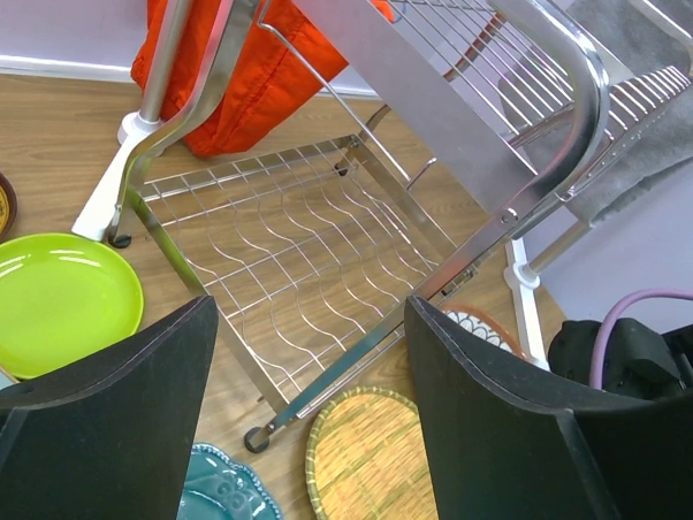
Prompt: Should the woven plate @ (366, 457) go down or up in the frame in order to reach the lime green plate @ (44, 300)?
Response: Up.

Prompt: Can you tell if the woven plate @ (366, 457) is to the right of your hand?
Response: Yes.

Prompt: quick one: does the lime green plate @ (44, 300) move right or left to get to the woven plate @ (366, 457)?
Response: Right.

